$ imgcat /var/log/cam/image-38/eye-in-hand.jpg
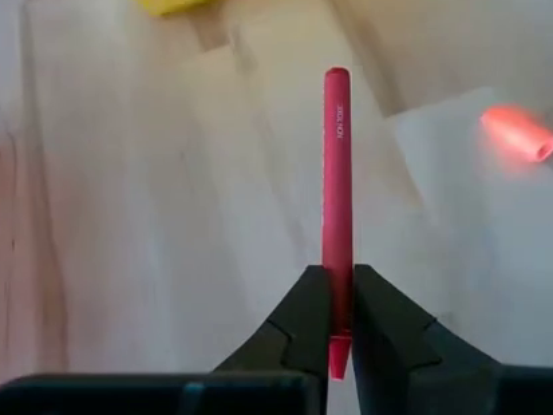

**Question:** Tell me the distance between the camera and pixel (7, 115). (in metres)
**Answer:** 0.18 m

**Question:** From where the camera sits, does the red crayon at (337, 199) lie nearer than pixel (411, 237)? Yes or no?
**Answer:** Yes

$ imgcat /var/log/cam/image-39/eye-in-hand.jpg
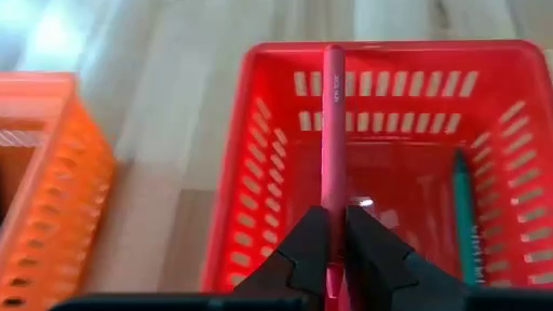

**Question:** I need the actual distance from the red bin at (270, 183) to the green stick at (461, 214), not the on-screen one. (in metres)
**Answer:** 0.09 m

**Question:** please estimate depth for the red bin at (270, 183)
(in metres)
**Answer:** 0.15 m

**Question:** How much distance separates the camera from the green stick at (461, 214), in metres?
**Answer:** 0.15 m

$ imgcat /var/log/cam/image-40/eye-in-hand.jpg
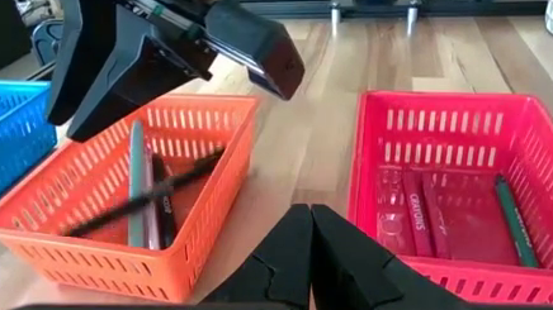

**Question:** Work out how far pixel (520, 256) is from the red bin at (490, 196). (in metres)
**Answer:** 0.05 m

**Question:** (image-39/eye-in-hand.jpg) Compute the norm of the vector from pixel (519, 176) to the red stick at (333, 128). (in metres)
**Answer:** 0.08 m

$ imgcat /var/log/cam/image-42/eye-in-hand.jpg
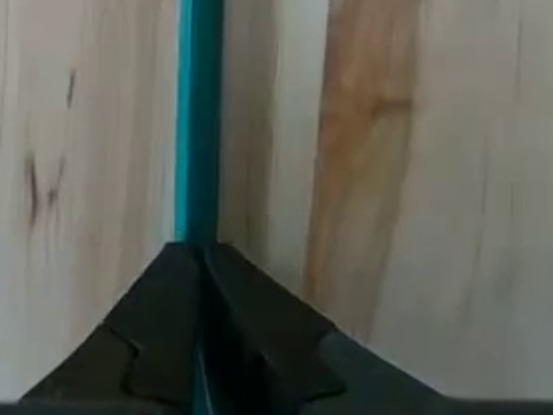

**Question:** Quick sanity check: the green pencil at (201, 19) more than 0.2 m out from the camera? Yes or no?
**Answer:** No

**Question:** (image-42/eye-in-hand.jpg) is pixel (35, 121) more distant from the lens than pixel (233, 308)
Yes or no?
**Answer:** Yes

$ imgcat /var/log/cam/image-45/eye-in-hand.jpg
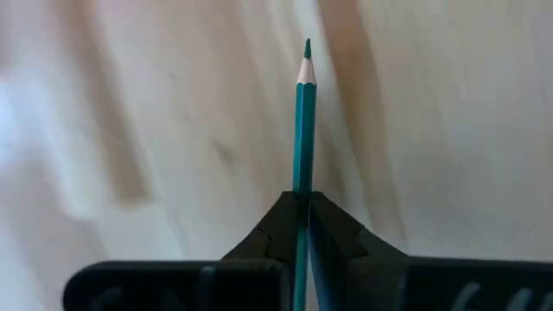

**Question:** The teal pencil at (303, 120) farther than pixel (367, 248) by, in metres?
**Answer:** 0.04 m

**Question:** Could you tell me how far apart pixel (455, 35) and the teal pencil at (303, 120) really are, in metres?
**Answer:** 0.06 m

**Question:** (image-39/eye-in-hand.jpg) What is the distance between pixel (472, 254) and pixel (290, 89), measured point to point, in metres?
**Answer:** 0.11 m

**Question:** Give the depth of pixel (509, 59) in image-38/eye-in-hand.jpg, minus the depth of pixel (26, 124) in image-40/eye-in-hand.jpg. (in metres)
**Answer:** -0.17 m

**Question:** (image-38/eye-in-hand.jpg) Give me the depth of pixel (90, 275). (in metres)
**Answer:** 0.15 m

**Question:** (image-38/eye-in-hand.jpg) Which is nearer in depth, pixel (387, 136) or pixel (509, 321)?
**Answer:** Pixel (509, 321)

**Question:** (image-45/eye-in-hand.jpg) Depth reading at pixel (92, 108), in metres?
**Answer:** 0.12 m

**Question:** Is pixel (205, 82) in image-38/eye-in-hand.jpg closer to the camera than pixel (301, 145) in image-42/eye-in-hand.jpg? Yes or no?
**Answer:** No

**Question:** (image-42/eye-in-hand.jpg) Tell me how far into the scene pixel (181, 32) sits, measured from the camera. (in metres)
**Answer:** 0.11 m

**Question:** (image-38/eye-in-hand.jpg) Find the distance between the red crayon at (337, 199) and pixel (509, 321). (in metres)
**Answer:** 0.07 m

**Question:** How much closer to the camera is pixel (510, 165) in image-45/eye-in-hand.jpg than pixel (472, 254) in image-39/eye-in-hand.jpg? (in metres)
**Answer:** 0.04 m

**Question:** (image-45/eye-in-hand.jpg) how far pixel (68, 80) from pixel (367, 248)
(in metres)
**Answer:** 0.13 m

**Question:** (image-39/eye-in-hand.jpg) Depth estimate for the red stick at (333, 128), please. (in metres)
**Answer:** 0.11 m

